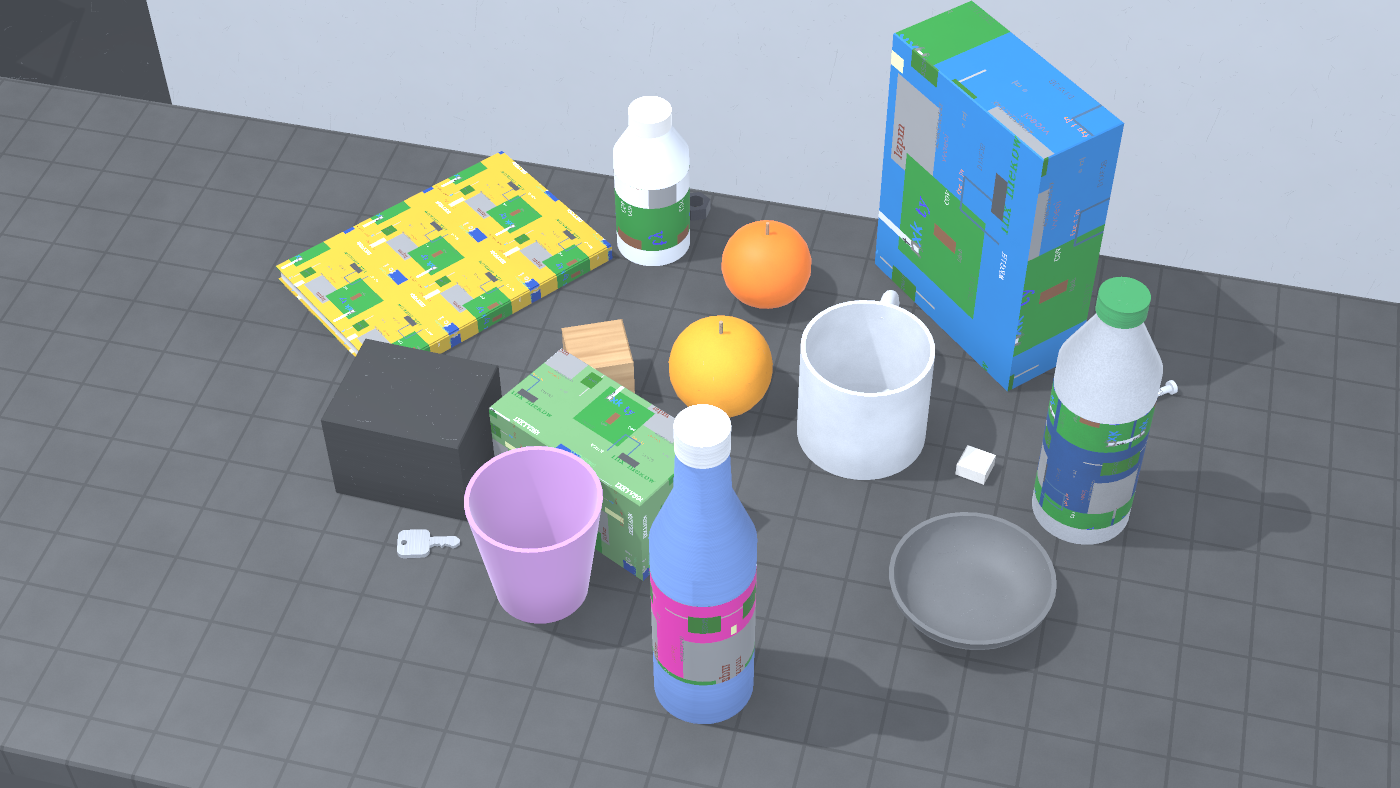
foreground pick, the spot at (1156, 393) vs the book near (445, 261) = spot at (1156, 393)
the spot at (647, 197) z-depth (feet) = 4.7
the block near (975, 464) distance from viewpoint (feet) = 4.3
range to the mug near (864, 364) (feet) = 4.5
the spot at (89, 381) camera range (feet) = 4.6
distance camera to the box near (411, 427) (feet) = 4.2
